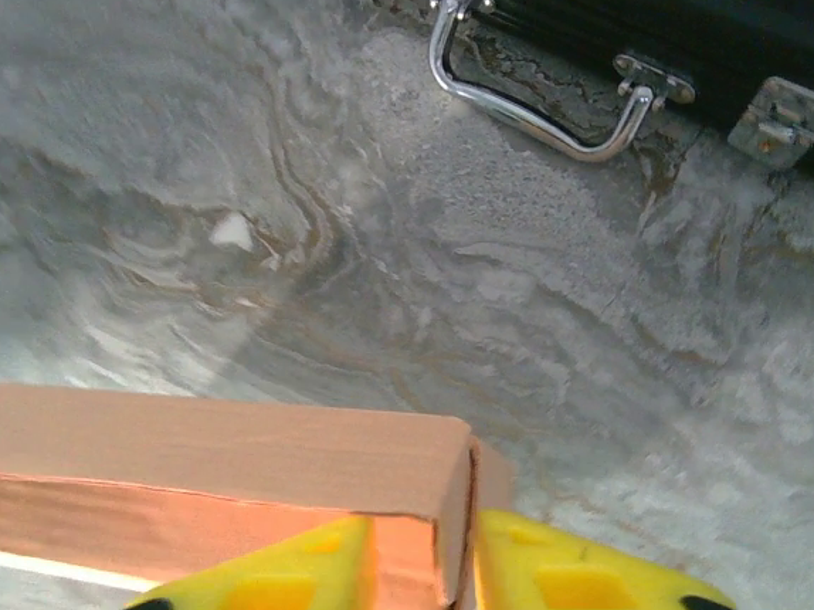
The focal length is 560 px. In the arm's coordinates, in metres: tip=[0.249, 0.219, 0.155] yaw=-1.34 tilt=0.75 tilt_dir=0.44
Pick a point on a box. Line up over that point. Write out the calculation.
Box: pixel (221, 453)
Spot straight below the gripper: (490, 513)
Gap right in the image ≈ -0.047 m
Gap up in the image ≈ 0.017 m
Image right, in the arm's axes = (cos(yaw), sin(yaw)) = (cos(-1.34), sin(-1.34)) = (0.229, -0.973)
Image up, in the arm's axes = (-sin(yaw), cos(yaw)) = (0.973, 0.229)
Move = gap right × image right + gap up × image up = -0.047 × (0.229, -0.973) + 0.017 × (0.973, 0.229) = (0.006, 0.050) m
Goal = tip + move = (0.249, 0.219) + (0.006, 0.050) = (0.255, 0.269) m
Length of the move = √(0.006² + 0.050²) = 0.050 m
Lined up already (within 0.02 m)? 0.050 ≥ 0.02, so no
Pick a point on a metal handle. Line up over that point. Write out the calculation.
Metal handle: pixel (531, 111)
Spot straight below the gripper: (490, 513)
Gap right in the image ≈ 0.029 m
Gap up in the image ≈ 0.172 m
Image right, in the arm's axes = (cos(yaw), sin(yaw)) = (cos(-1.34), sin(-1.34)) = (0.229, -0.973)
Image up, in the arm's axes = (-sin(yaw), cos(yaw)) = (0.973, 0.229)
Move = gap right × image right + gap up × image up = 0.029 × (0.229, -0.973) + 0.172 × (0.973, 0.229) = (0.174, 0.011) m
Goal = tip + move = (0.249, 0.219) + (0.174, 0.011) = (0.423, 0.230) m
Length of the move = √(0.174² + 0.011²) = 0.174 m
Lined up already (within 0.02 m)? 0.174 ≥ 0.02, so no
